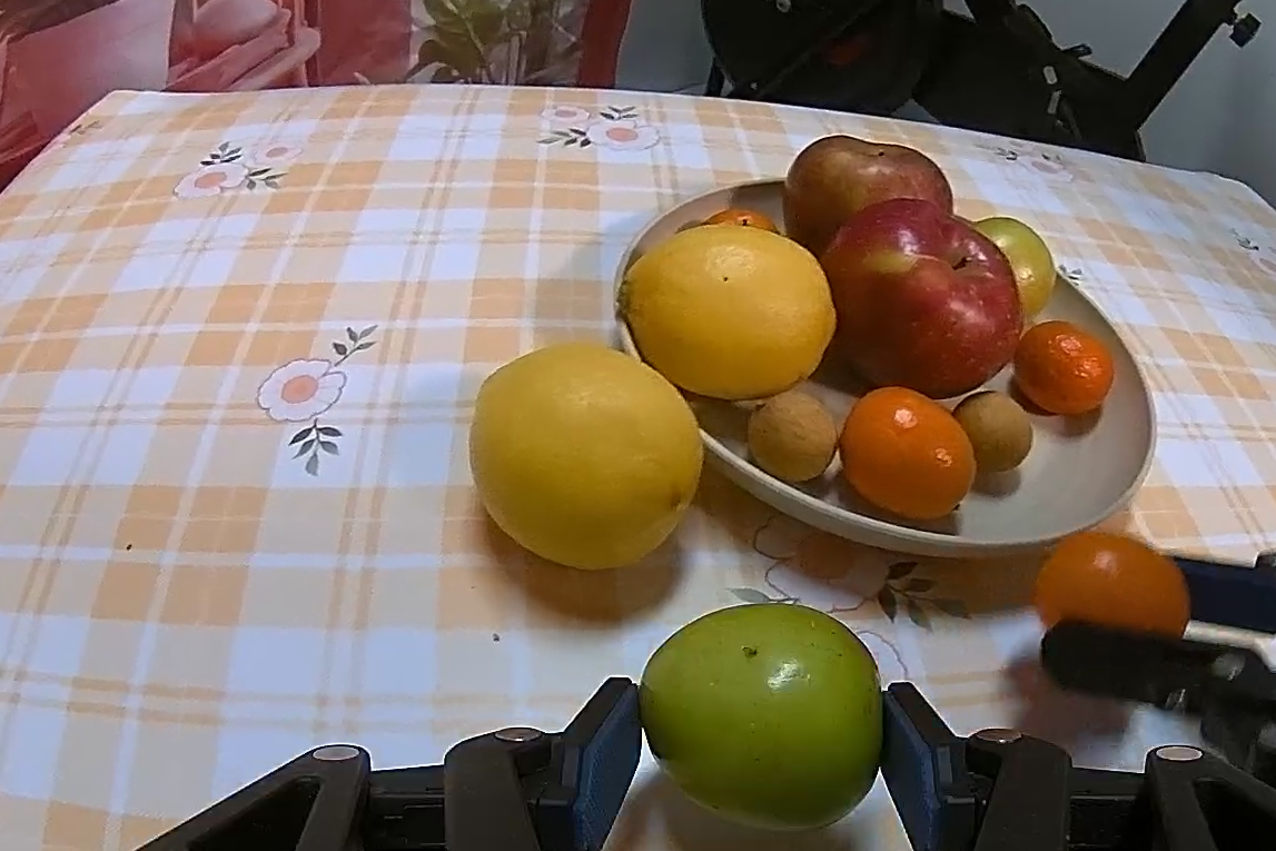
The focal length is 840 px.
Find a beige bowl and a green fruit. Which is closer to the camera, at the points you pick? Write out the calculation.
Beige bowl: pixel (1060, 494), depth ≈ 26.8 cm
Green fruit: pixel (760, 711), depth ≈ 13.2 cm
Compare the depths: 13.2 < 26.8
Closer: green fruit
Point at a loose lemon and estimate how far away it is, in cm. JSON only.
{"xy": [582, 455], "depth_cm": 18.8}
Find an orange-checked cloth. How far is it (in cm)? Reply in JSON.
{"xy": [215, 370], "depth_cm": 24.2}
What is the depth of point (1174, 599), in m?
0.184
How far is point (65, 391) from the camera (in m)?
0.221
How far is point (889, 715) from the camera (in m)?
0.138
